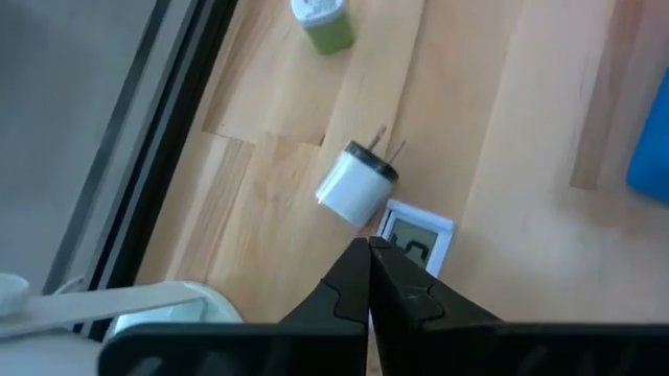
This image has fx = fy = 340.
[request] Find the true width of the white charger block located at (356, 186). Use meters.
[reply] About 0.030 meters
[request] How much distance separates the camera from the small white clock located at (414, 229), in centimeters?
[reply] About 17.8 centimeters
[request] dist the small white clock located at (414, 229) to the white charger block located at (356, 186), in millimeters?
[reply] About 41 millimeters
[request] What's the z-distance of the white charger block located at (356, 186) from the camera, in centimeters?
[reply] About 16.4 centimeters
